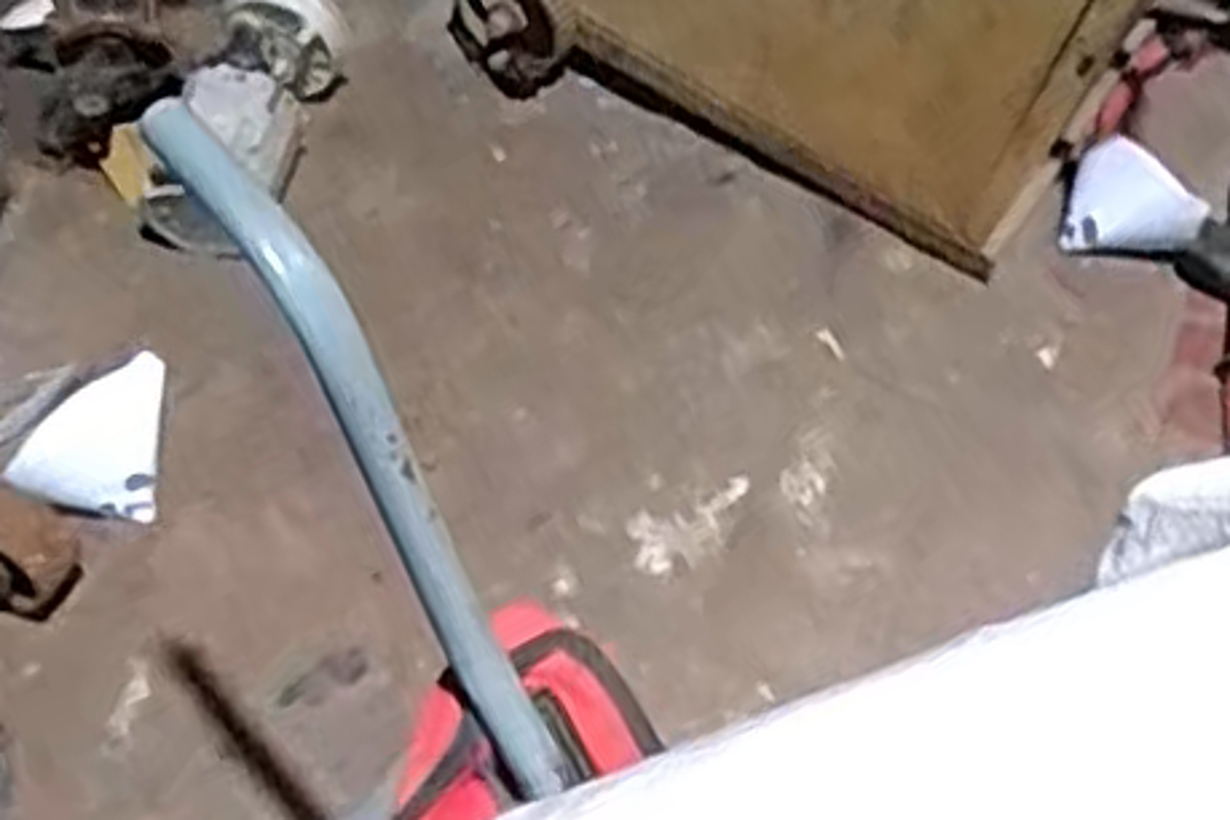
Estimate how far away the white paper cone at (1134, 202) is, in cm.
124.9
